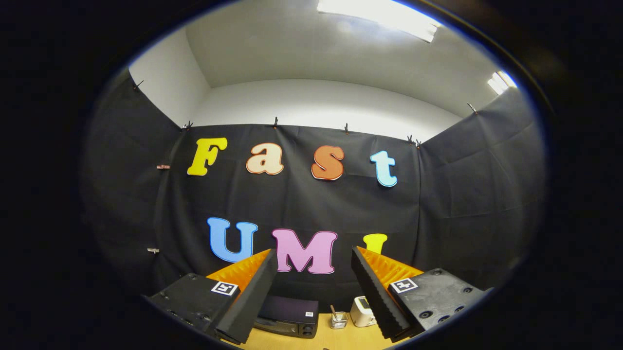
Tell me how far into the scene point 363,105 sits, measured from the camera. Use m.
1.739
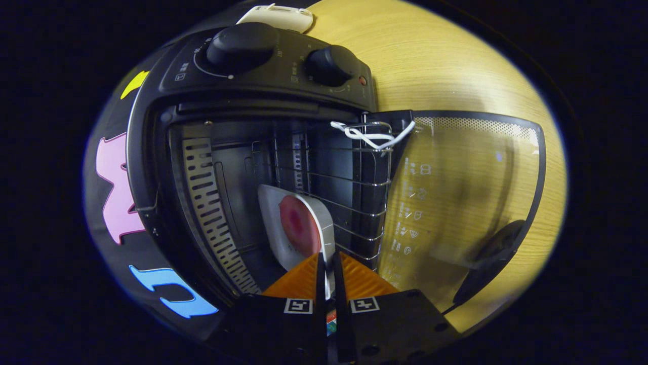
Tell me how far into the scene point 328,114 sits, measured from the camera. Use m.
0.114
